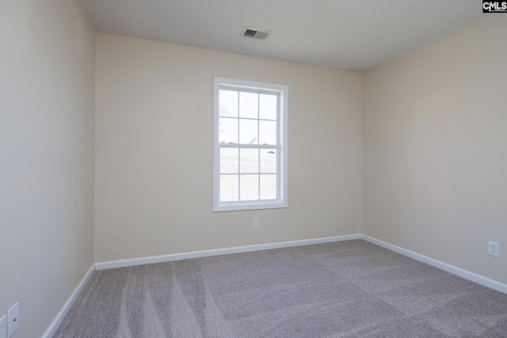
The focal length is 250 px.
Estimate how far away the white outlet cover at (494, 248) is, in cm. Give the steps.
Edge pixels: (493, 241), (493, 256)
Real size ~ 13.6 cm
Size in the image = 256 - 241 = 15 px
Depth = focal length * real size / size in the image = 250 * 13.6 / 15 = 226.7 cm
